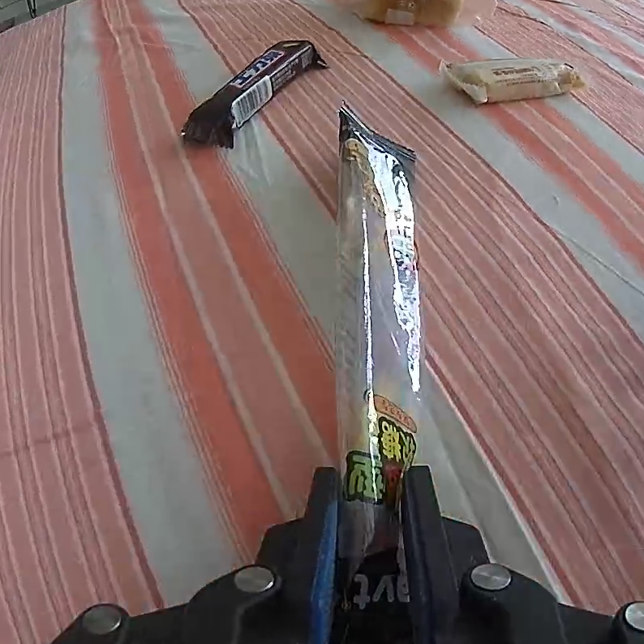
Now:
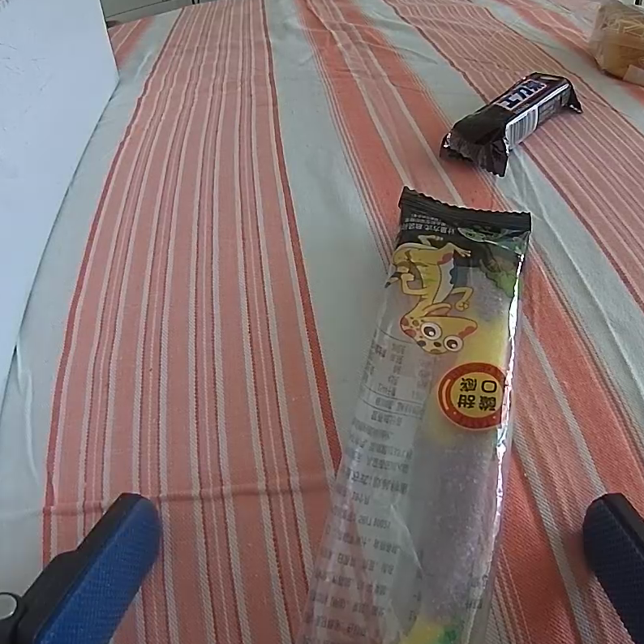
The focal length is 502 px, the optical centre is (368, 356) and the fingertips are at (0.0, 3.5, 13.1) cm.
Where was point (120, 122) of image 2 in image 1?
out of view
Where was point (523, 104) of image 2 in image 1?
[255, 77]
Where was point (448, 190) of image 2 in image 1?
[187, 174]
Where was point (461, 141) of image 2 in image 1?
[194, 127]
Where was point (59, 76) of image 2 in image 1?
out of view
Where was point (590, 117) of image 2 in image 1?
[336, 69]
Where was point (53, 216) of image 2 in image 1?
out of view
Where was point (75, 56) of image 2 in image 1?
out of view
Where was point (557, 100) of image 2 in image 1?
[295, 63]
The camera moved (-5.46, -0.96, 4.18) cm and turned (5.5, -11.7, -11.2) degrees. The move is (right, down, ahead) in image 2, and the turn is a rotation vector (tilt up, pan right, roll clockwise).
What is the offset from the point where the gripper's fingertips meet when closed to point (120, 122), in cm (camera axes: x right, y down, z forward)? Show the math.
Same point in image 1: out of view, so can't triangulate
Depth by eye ≈ 23.4 cm
Right of the camera ≈ -14.0 cm
Down from the camera ≈ -13.1 cm
Offset = (right, down, depth) − fingertips = (-14.0, -13.1, 23.4) − (0.0, 3.5, 13.1) = (-14.0, -16.6, 10.3) cm
Would closing now pinch that exact spot? no
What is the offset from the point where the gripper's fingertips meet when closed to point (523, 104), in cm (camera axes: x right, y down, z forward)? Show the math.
Same point in image 1: (255, 77)
Lens distortion: too large to triangulate
Depth by eye ≈ 19.9 cm
Right of the camera ≈ 7.0 cm
Down from the camera ≈ -11.4 cm
Offset = (right, down, depth) − fingertips = (7.0, -11.4, 19.9) − (0.0, 3.5, 13.1) = (7.0, -14.9, 6.8) cm
Would closing now pinch that exact spot? no
